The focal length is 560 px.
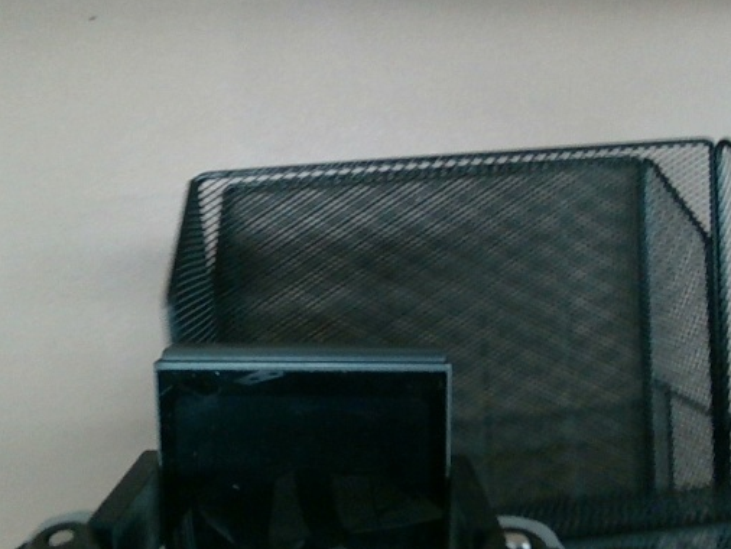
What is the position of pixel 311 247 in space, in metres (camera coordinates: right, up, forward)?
(-0.031, 0.015, 0.321)

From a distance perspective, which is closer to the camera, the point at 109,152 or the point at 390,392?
the point at 390,392

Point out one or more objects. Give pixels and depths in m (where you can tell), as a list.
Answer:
- black mesh basket (431, 256)
- black phone (301, 457): 0.142 m

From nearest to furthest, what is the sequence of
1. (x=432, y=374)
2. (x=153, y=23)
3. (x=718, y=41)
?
(x=432, y=374), (x=153, y=23), (x=718, y=41)

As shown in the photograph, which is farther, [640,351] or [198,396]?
[640,351]

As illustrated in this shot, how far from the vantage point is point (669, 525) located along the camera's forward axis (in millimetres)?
190

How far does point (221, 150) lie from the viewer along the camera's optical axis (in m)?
0.313

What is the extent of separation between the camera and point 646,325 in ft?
1.116

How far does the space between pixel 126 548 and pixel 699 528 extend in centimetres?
18.1

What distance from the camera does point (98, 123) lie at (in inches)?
12.01

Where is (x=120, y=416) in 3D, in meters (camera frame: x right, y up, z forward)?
(-0.142, -0.082, 0.318)

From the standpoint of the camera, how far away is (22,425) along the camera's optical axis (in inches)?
12.31

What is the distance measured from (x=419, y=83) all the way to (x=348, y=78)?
0.133ft

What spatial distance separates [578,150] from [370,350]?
241mm

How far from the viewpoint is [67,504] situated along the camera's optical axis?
0.318 m

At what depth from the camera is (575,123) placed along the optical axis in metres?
0.330

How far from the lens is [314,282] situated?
32.2cm

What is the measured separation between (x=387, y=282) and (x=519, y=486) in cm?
14.9
